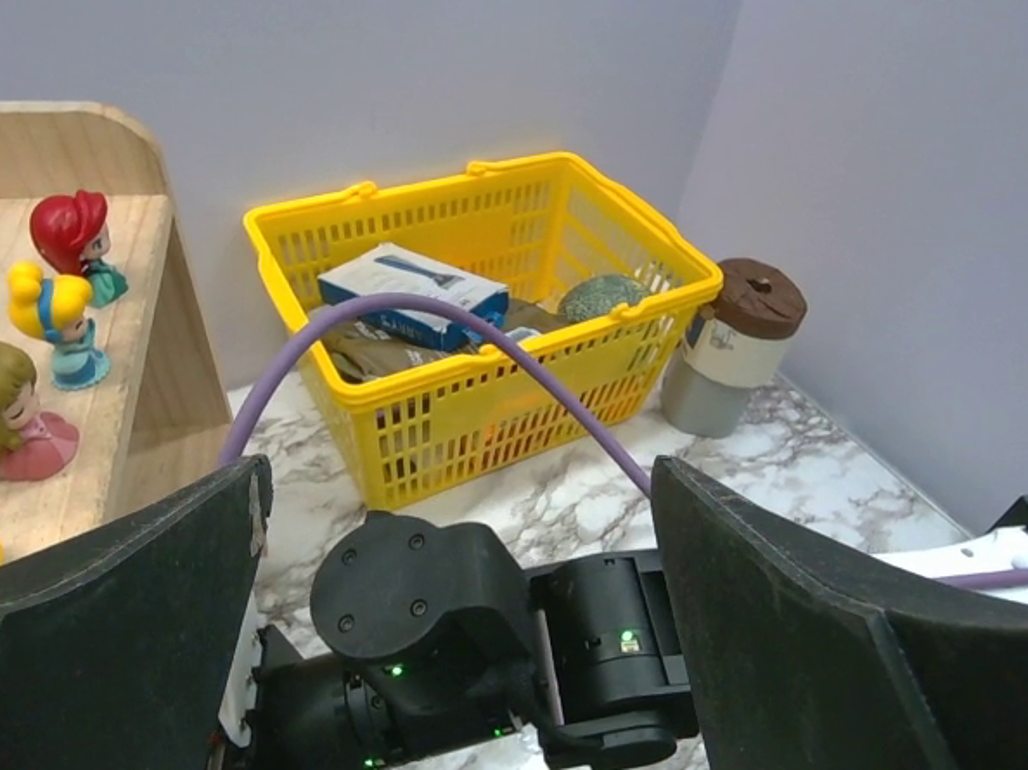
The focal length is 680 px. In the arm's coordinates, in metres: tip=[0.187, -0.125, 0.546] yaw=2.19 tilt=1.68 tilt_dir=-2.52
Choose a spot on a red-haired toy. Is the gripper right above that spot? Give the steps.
Red-haired toy: at (70, 231)
Spot straight below the gripper: (440, 683)
Gap right in the picture ≈ -0.184 m
Gap up in the picture ≈ 0.184 m
Picture right, in the arm's axes = (cos(yaw), sin(yaw)) = (cos(2.19), sin(2.19)) = (-0.580, 0.814)
Picture up, in the arm's axes = (-sin(yaw), cos(yaw)) = (-0.814, -0.580)
Move = gap right × picture right + gap up × picture up = -0.184 × (-0.580, 0.814) + 0.184 × (-0.814, -0.580) = (-0.043, -0.256) m
New position = tip + move = (0.187, -0.125) + (-0.043, -0.256) = (0.144, -0.381) m
Length of the move = √((-0.043)² + (-0.256)²) = 0.260 m
Lined up (within 0.02 m)? 0.260 ≥ 0.02, so no
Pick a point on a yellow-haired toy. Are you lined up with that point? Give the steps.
Yellow-haired toy: at (45, 310)
Spot straight below the gripper: (440, 683)
Gap right in the picture ≈ -0.168 m
Gap up in the picture ≈ 0.125 m
Picture right, in the arm's axes = (cos(yaw), sin(yaw)) = (cos(2.19), sin(2.19)) = (-0.580, 0.814)
Picture up, in the arm's axes = (-sin(yaw), cos(yaw)) = (-0.814, -0.580)
Move = gap right × picture right + gap up × picture up = -0.168 × (-0.580, 0.814) + 0.125 × (-0.814, -0.580) = (-0.004, -0.209) m
New position = tip + move = (0.187, -0.125) + (-0.004, -0.209) = (0.183, -0.334) m
Length of the move = √((-0.004)² + (-0.209)²) = 0.209 m
Lined up (within 0.02 m)? 0.209 ≥ 0.02, so no
